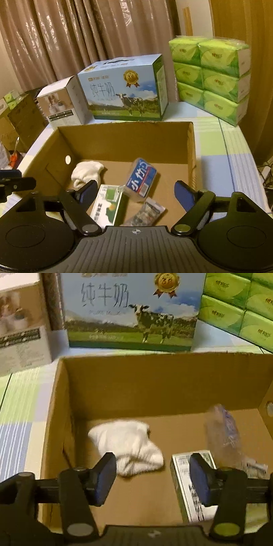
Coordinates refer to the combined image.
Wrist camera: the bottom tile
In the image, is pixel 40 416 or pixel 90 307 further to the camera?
pixel 90 307

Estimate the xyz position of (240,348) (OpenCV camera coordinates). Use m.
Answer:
(0.259, -0.150, 0.572)

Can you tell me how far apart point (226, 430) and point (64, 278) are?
39.3cm

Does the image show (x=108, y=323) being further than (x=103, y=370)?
Yes

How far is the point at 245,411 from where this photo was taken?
16.95 inches

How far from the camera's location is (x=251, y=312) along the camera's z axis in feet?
1.749

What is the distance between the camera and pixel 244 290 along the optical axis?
50.7cm

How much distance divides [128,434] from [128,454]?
35mm

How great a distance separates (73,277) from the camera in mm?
417

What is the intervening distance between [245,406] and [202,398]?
0.099 m

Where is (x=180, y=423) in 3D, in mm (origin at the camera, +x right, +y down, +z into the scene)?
(73, 23, 411)

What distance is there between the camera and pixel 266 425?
0.411 meters

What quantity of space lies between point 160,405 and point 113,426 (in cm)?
8.2

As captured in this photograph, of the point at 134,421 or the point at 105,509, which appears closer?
the point at 105,509

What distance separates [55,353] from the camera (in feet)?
1.723

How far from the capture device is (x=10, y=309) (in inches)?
14.97

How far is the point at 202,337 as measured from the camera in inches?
23.31
